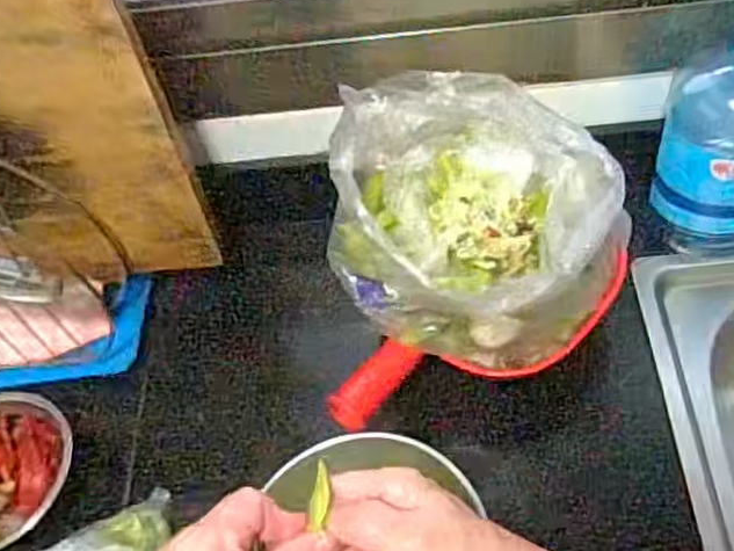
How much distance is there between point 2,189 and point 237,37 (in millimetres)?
215

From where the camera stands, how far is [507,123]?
56.6cm

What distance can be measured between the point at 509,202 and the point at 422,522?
0.25 meters

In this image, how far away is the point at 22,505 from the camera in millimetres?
632

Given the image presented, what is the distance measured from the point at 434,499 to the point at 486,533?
0.105 feet

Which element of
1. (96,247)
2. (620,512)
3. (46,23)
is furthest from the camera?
(96,247)

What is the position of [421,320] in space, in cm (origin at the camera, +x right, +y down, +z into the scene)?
(4.2, 3.3, 56.0)

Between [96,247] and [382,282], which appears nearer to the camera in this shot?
[382,282]

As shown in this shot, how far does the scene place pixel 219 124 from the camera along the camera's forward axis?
0.67 m

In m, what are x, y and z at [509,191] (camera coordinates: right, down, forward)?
(0.105, -0.061, 0.538)

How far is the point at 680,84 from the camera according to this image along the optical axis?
57.8 cm

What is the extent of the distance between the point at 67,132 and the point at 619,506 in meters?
0.52

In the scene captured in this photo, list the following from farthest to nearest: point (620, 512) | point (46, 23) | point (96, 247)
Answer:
point (96, 247), point (620, 512), point (46, 23)

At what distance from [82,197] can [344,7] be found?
26.1cm

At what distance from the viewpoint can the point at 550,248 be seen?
500 mm

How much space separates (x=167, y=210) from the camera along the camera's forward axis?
25.24 inches

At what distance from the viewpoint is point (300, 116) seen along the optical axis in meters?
0.68

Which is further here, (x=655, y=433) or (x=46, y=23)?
(x=655, y=433)

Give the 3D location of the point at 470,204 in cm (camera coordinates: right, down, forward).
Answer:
(7.5, -5.1, 53.0)

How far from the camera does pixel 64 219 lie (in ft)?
2.11

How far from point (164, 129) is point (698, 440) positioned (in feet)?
1.61

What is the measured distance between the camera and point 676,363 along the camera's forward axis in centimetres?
64.5
